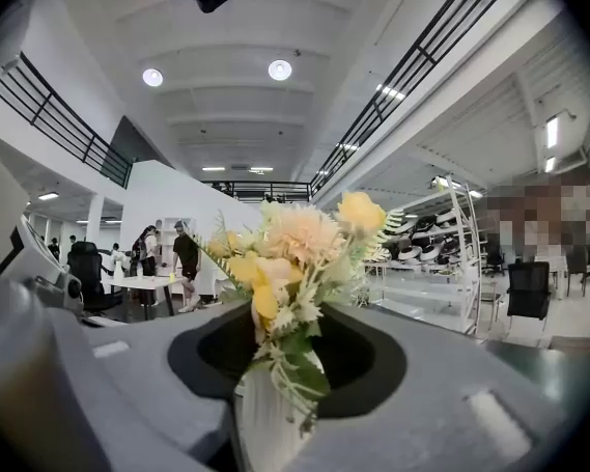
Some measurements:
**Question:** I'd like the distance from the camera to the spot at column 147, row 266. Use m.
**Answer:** Roughly 2.28 metres.

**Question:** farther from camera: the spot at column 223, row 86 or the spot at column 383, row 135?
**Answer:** The spot at column 223, row 86 is deeper.

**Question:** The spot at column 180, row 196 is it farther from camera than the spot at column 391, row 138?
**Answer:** Yes.

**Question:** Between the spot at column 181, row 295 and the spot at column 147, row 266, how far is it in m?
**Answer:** About 1.33 metres.

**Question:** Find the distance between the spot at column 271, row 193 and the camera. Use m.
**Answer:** I'd say 5.96 metres.

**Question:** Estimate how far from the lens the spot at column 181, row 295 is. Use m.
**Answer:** Estimated at 3.26 metres.

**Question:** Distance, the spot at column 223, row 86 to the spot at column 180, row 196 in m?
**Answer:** I get 3.90 metres.

